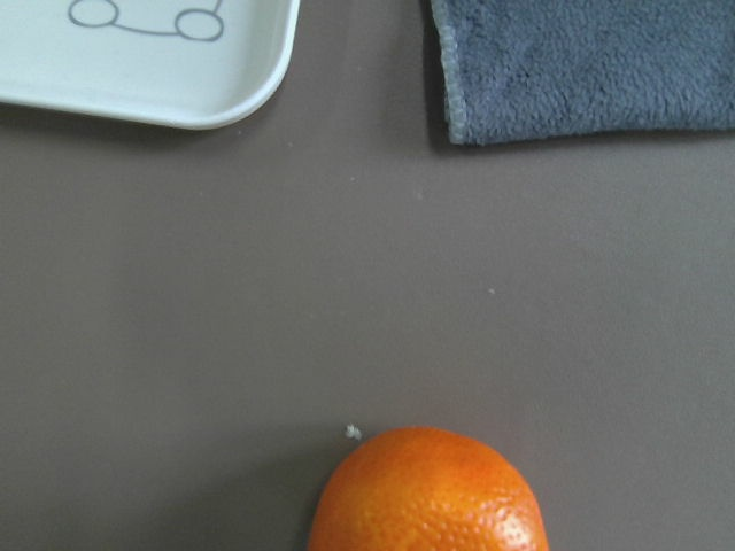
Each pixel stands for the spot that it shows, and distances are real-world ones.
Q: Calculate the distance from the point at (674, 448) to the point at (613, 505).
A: approximately 3.0 centimeters
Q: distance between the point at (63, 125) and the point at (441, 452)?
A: approximately 18.4 centimeters
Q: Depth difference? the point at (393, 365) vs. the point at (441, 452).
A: approximately 4.0 centimeters
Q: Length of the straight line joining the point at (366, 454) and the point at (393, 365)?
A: approximately 4.0 centimeters
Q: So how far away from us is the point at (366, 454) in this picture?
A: approximately 16.1 centimeters
